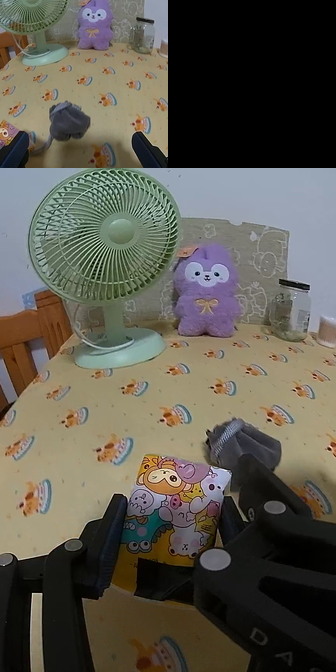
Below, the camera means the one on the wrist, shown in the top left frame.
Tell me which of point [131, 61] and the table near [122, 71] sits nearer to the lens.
table near [122, 71]

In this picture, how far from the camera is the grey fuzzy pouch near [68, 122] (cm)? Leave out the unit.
16.1

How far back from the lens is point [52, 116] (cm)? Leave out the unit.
17.4

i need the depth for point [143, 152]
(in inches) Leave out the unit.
3.2

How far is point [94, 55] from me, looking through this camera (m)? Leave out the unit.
0.432

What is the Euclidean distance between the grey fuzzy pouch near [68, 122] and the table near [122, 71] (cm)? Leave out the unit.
23.3

